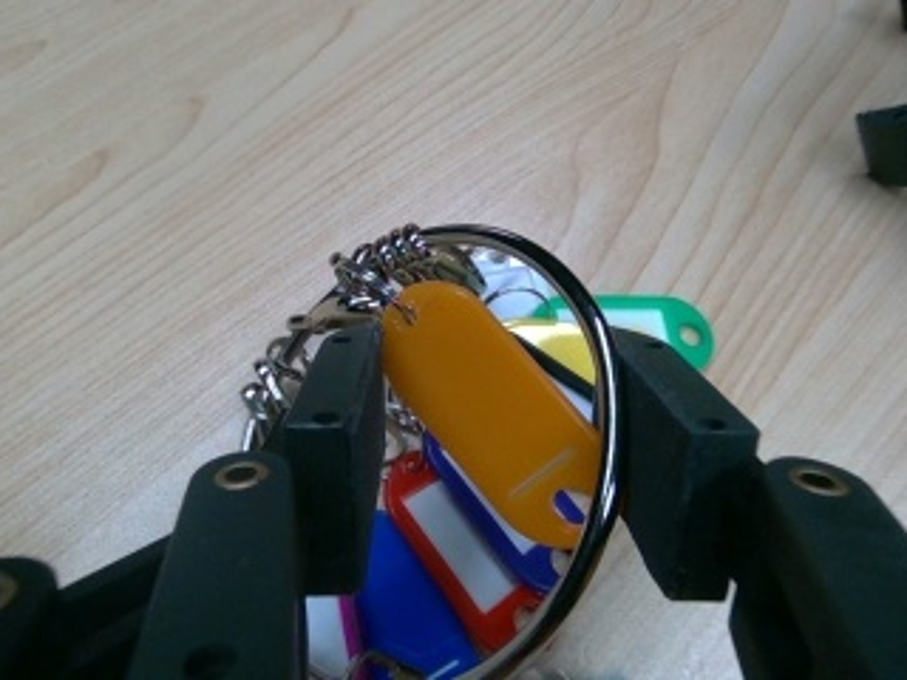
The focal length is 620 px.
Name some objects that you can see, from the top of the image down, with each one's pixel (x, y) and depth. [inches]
black plastic part: [333, 437], 3.4 in
black plastic part: [690, 449], 3.3 in
black plastic part: [225, 604], 2.4 in

